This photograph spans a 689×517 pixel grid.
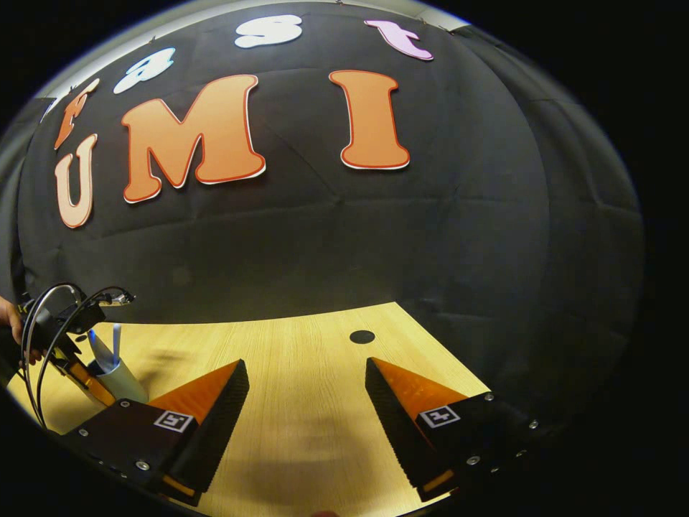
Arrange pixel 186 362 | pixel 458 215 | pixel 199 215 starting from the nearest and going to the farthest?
pixel 186 362 → pixel 199 215 → pixel 458 215

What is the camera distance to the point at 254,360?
345 mm

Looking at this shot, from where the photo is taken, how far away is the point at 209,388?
0.296 ft

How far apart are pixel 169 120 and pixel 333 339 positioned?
25.14 inches

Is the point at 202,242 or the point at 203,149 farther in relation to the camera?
the point at 202,242

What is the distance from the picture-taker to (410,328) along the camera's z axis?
440 mm

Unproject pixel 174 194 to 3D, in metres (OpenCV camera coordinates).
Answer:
(-0.352, -0.163, 0.377)

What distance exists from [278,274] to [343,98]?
1.518ft

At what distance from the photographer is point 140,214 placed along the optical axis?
369mm

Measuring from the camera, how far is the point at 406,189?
47.0cm

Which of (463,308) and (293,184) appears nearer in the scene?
(293,184)

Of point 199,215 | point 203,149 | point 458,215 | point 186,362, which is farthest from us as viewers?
point 458,215

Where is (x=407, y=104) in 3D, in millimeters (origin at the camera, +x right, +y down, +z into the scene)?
(163, -388, 397)

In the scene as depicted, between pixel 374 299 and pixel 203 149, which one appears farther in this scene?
pixel 374 299

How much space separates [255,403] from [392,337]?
27.5 centimetres

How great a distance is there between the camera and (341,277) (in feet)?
1.717

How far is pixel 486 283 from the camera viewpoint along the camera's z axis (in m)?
0.545

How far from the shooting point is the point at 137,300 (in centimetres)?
43.7

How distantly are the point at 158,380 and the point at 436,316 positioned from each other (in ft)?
2.183

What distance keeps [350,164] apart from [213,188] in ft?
0.930

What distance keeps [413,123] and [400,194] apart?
7.60 inches

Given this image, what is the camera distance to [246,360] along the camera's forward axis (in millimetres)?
342

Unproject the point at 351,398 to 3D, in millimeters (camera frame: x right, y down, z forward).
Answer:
(19, 211, 258)
